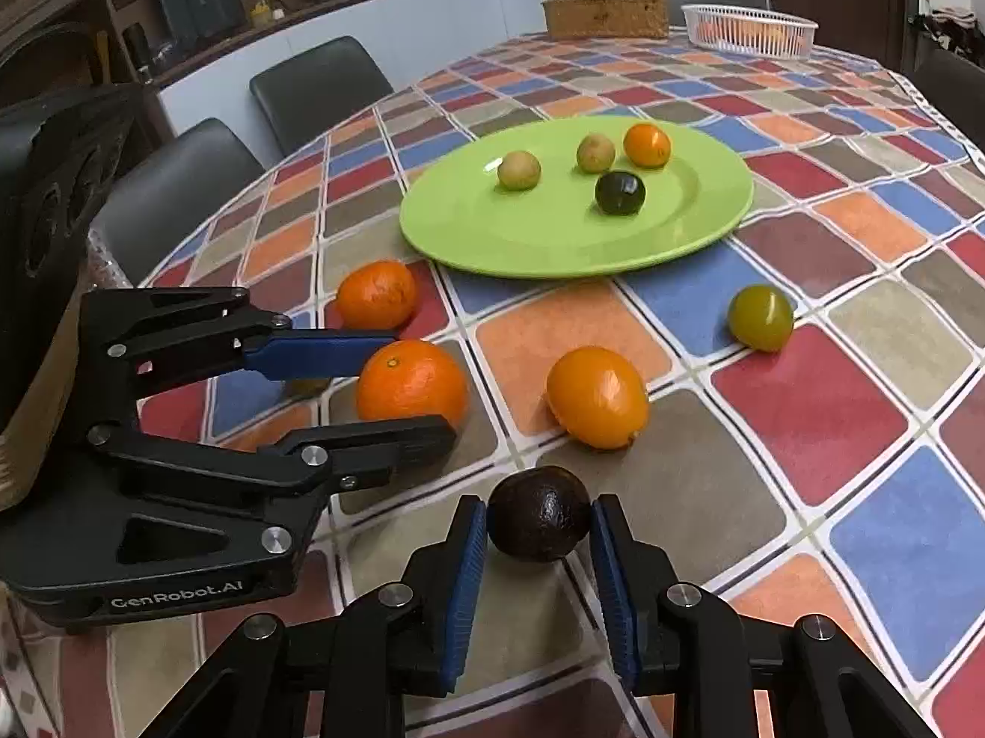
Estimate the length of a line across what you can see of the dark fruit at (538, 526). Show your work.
Physical size ≈ 2.5 cm
Endpoints: (537, 562), (540, 466)
Size in pixels = sqrt((540 - 537)^2 + (562 - 466)^2) = 96 px
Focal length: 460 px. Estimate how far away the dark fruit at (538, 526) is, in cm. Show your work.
Distance from the camera = focal length * physical size / size in pixels = 460 * 2.5 / 96 = 12.0 cm
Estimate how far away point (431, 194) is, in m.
0.279
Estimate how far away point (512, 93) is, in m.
0.486
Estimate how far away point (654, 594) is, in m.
0.078
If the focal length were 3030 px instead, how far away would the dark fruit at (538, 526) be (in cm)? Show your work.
Distance from the camera = focal length * physical size / size in pixels = 3030 * 2.5 / 96 = 78.9 cm
